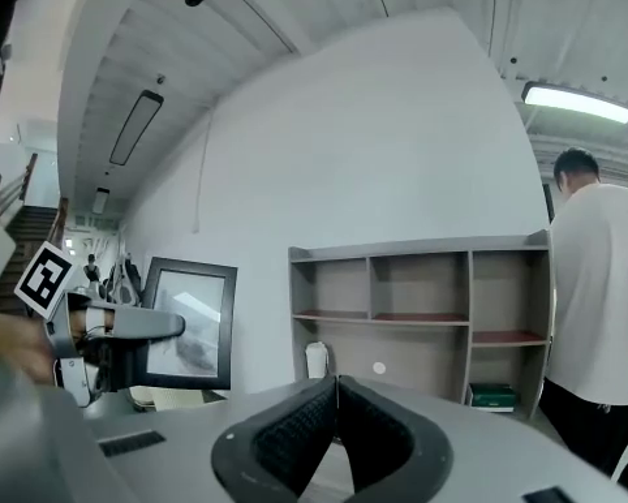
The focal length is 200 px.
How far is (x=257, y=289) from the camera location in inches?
40.49

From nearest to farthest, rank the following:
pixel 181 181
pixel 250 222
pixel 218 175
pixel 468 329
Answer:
pixel 468 329
pixel 250 222
pixel 218 175
pixel 181 181

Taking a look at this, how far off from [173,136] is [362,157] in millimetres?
2479

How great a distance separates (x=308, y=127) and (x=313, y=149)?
161 mm

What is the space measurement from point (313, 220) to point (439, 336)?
702 mm

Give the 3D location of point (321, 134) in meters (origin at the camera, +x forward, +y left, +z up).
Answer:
(0.936, -0.026, 0.588)

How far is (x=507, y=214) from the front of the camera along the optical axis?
1.636 ft

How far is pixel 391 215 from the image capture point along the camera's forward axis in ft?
2.353

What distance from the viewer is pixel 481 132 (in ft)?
1.850

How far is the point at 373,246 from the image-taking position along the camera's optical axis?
28.59 inches

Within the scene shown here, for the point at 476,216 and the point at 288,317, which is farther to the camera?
the point at 288,317

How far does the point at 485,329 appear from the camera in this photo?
1.608ft

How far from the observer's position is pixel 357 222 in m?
0.785

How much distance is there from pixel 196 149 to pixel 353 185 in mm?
1687

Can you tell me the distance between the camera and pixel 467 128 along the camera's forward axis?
1.948ft

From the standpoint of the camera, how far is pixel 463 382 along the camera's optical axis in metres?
0.412

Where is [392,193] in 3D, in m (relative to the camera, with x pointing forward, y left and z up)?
(0.723, -0.301, 0.232)

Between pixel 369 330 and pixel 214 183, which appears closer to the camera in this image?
pixel 369 330

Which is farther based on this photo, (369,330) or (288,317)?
(288,317)

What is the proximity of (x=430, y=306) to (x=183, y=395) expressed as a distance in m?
1.279

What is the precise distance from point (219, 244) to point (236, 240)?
0.179 metres

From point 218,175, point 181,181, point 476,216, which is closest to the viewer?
point 476,216

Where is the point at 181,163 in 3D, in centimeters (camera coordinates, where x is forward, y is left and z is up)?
(181.3, 136.1, 92.9)
